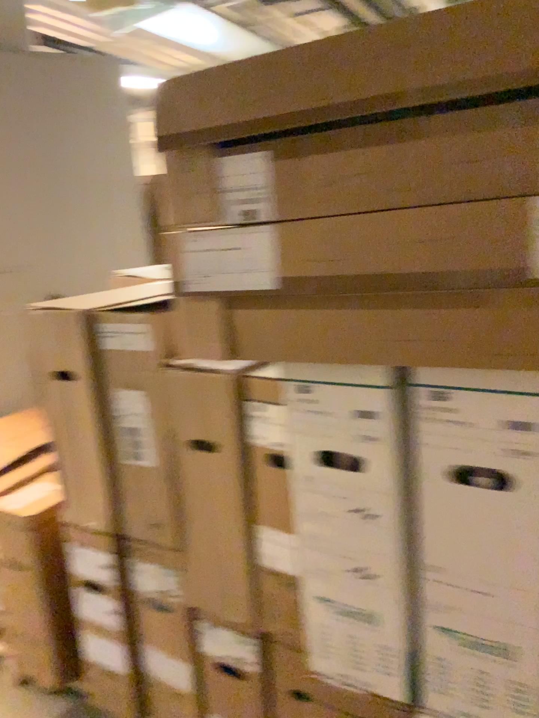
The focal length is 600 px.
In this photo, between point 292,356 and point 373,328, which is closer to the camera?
point 373,328

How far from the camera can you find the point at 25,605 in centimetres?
205

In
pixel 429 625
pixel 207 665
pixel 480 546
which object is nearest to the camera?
pixel 480 546

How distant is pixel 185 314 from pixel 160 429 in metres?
0.39

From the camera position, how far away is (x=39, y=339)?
10.6ft

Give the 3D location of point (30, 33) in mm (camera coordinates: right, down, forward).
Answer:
(-1308, -1750, 3291)

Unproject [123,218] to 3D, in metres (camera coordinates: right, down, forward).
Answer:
(-0.89, -0.81, 3.66)

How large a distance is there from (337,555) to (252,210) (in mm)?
610

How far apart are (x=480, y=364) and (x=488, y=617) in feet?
1.39

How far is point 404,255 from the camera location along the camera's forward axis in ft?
2.62

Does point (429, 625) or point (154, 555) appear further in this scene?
point (154, 555)

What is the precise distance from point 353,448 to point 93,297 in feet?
3.13

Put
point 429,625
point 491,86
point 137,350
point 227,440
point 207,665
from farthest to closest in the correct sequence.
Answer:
1. point 207,665
2. point 137,350
3. point 227,440
4. point 429,625
5. point 491,86

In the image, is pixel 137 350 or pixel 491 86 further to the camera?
pixel 137 350

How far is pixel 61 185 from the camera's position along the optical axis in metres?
3.46

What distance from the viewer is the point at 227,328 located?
100cm

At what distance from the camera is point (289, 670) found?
1.47 meters

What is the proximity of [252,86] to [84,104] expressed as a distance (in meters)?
3.08

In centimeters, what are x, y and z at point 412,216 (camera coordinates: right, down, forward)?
(19, -18, 79)

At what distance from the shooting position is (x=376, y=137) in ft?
2.61

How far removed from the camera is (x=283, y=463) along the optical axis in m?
1.29

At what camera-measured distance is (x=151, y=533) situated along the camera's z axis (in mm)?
1635

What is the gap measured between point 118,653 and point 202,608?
1.42 ft
